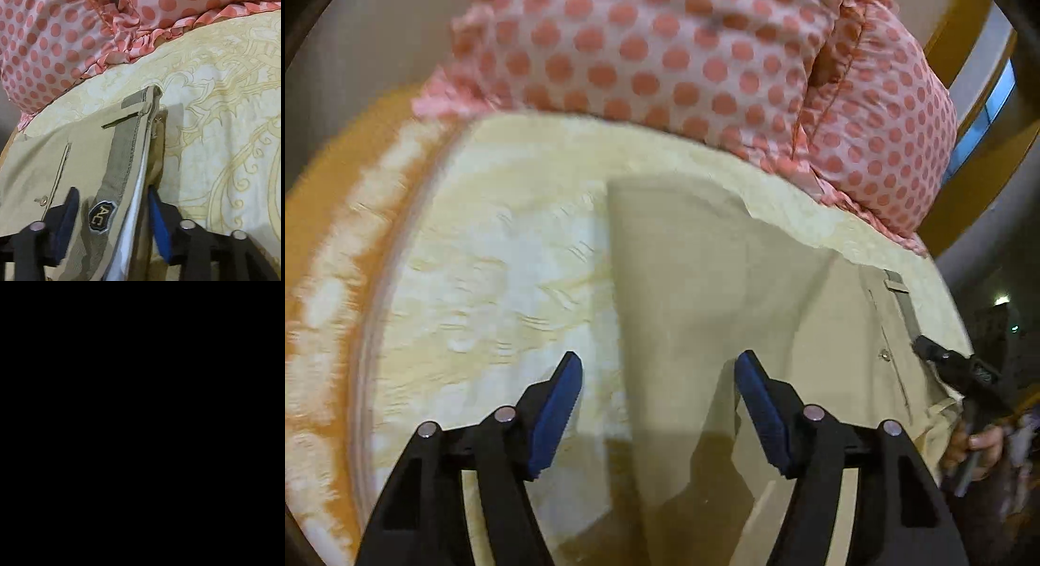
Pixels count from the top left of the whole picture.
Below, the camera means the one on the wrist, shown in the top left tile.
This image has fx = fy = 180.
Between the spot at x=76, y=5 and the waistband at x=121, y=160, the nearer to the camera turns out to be the waistband at x=121, y=160.
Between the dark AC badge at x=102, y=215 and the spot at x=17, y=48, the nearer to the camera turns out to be the dark AC badge at x=102, y=215.
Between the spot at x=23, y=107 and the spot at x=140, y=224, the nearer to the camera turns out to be the spot at x=140, y=224.
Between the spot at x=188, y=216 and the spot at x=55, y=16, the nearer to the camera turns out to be the spot at x=188, y=216.
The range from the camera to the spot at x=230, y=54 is 0.14 meters.
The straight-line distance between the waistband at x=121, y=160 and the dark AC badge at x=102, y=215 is 0.04 meters.
